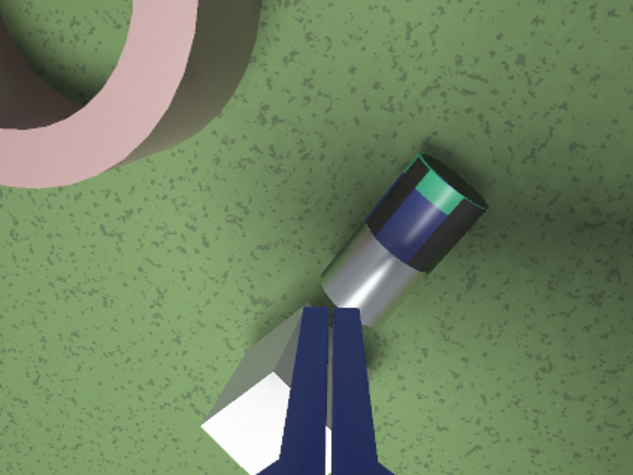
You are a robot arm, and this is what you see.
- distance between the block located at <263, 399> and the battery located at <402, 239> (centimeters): 6.1
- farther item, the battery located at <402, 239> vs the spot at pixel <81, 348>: spot at pixel <81, 348>
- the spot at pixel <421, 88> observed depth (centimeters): 16.7
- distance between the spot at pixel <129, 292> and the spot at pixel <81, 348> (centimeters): 3.7
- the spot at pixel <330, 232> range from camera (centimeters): 18.7
